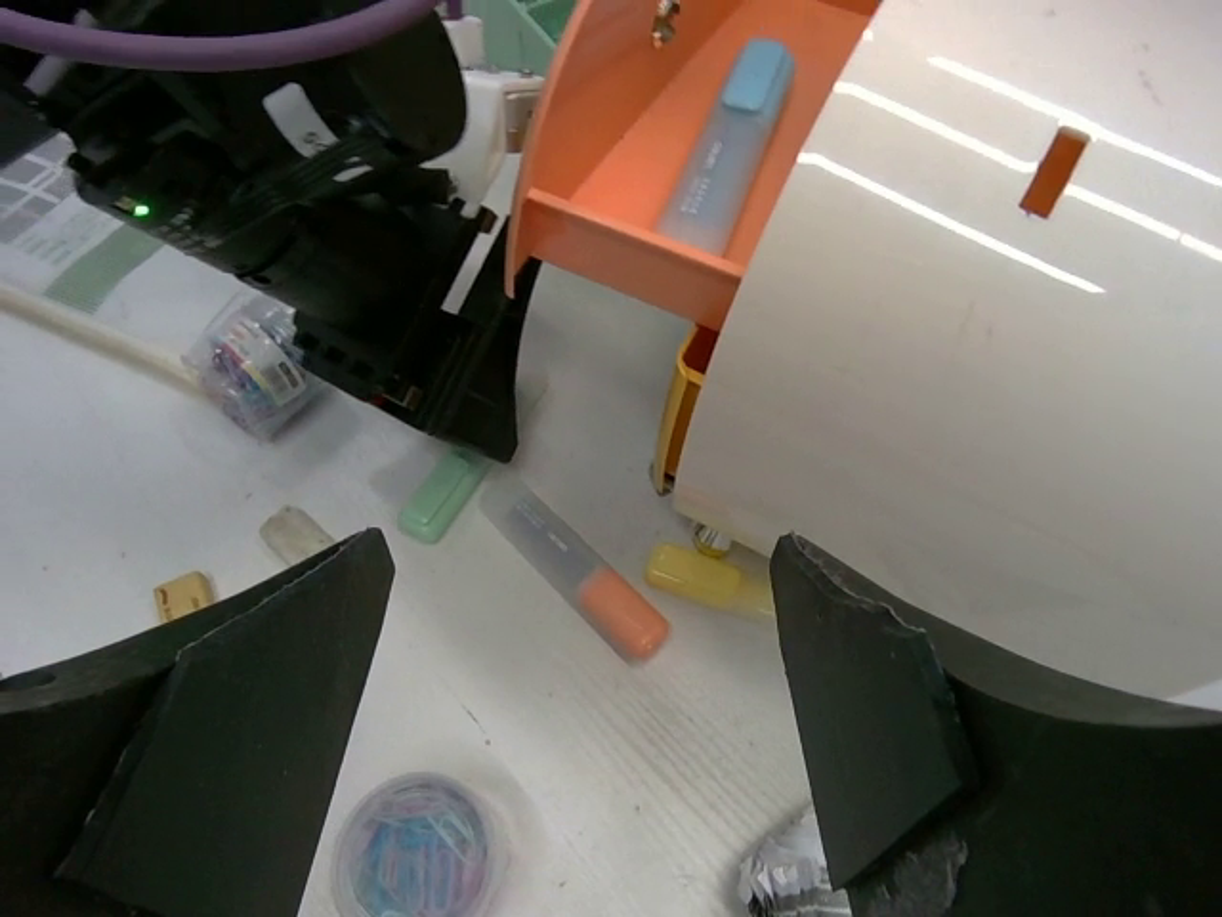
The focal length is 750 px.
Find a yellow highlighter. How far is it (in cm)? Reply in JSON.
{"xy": [680, 572], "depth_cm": 36.6}
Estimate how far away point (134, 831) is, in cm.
7.0
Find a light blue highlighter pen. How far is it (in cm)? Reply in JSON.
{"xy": [711, 191], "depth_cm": 23.9}
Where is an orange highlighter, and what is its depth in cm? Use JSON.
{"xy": [569, 564], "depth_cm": 38.2}
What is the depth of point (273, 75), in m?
0.199
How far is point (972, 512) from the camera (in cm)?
21.3
